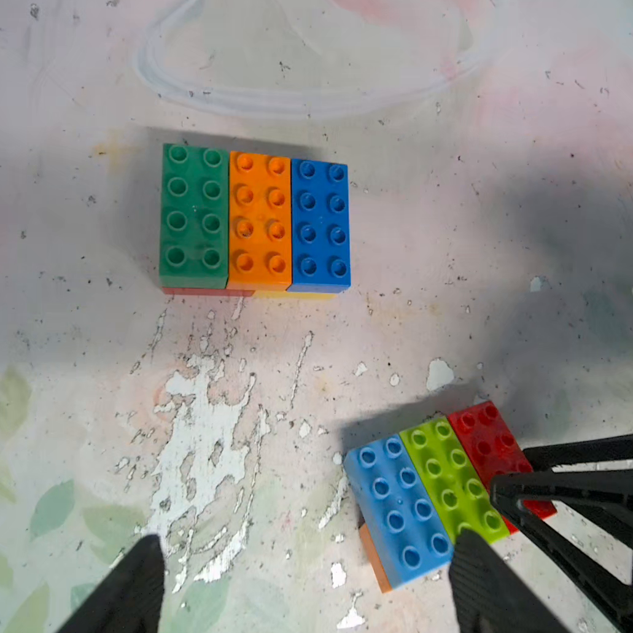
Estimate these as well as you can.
The distance from the camera to the dark blue brick located at column 322, row 224 is 219 mm.
Relative to the camera, the orange brick located at column 259, row 221 sits at a depth of 211 mm.
The distance from the fingertips to the dark green brick located at column 193, row 215 is 152 mm.
